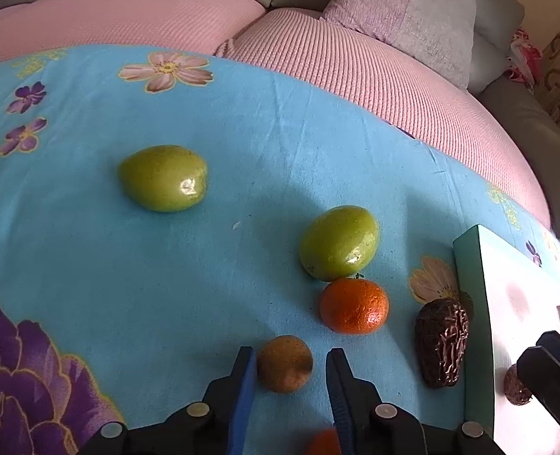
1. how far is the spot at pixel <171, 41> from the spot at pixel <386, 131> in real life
around 11.6 inches
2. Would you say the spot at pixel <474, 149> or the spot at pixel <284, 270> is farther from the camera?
the spot at pixel <474, 149>
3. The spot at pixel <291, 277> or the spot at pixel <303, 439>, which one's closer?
the spot at pixel <303, 439>
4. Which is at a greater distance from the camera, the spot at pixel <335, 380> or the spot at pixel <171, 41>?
the spot at pixel <171, 41>
